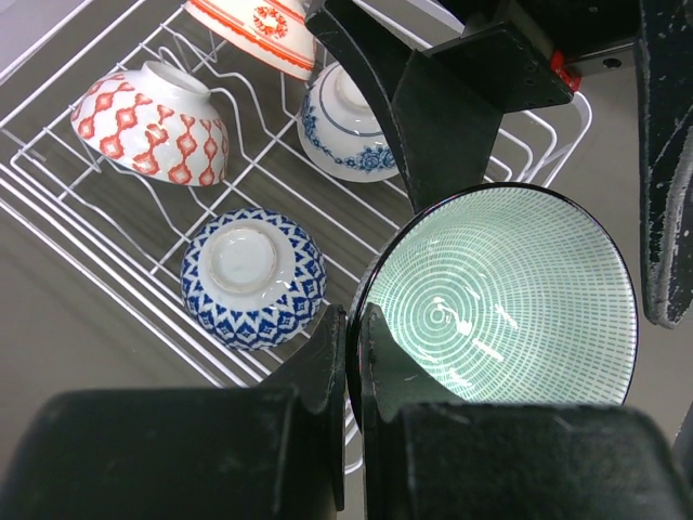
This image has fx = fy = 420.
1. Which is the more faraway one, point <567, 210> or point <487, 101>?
point <487, 101>
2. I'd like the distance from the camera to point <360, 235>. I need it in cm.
38.7 cm
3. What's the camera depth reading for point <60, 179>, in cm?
39.1 cm
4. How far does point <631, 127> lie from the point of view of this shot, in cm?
42.6 cm
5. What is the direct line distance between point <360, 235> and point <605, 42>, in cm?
25.7 cm
